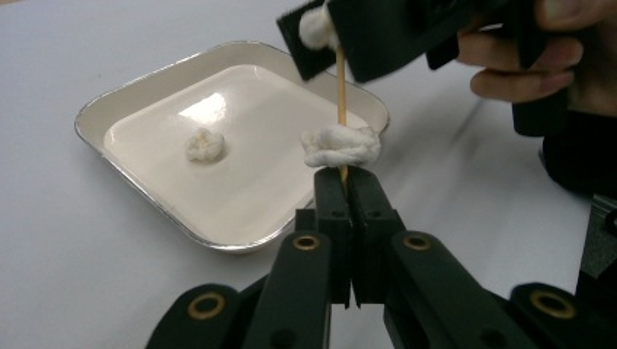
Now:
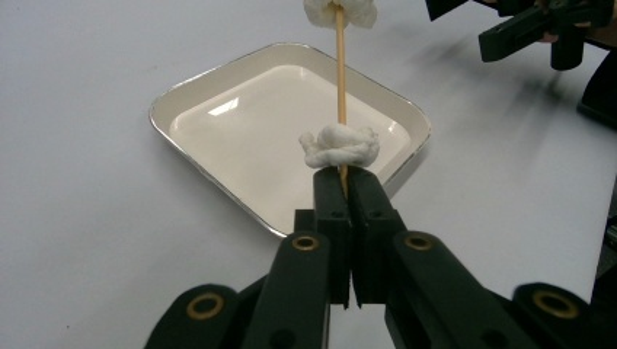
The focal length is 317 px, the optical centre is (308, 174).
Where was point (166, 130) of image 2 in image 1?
[98, 139]
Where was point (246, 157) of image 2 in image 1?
[187, 164]
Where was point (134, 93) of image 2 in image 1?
[72, 103]
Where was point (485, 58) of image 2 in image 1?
moved
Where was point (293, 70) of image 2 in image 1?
[249, 70]
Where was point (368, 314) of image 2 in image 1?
hidden
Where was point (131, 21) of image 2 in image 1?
[81, 30]
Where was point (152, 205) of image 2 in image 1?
[72, 222]
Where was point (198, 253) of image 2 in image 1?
[119, 274]
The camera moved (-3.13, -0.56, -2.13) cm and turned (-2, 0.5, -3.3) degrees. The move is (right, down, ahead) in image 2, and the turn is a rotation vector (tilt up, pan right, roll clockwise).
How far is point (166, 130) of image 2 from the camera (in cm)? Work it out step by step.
Same point in image 1: (98, 139)
Lens distortion: small
With the camera's turn undone = (98, 139) rotated by (2, -0.5, 3.3) degrees = (96, 115)
Shift in x = 96 - 166 = -70 px
Pixels from centre = 96 - 308 = -212 px
Depth = (focal length × move right - pixels from centre × move ahead) / shift = (317 × (-3.13) - (-212) × (-2.13)) / (-70) = (-992.21 - 451.56) / (-70) = -1443.77 / (-70) = 20.6 cm
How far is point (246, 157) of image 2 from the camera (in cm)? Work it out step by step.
Same point in image 1: (187, 164)
Lens distortion: small
With the camera's turn undone = (187, 164) rotated by (2, -0.5, 3.3) degrees = (185, 146)
Shift in x = 185 - 246 = -61 px
Pixels from centre = 185 - 308 = -123 px
Depth = (focal length × move right - pixels from centre × move ahead) / shift = (317 × (-3.13) - (-123) × (-2.13)) / (-61) = (-992.21 - 261.99) / (-61) = -1254.2 / (-61) = 20.6 cm
